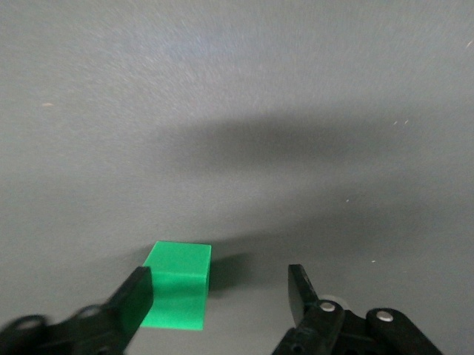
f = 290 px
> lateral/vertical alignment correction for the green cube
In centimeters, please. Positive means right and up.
[-2.1, +1.7]
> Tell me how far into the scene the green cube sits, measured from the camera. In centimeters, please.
15.4
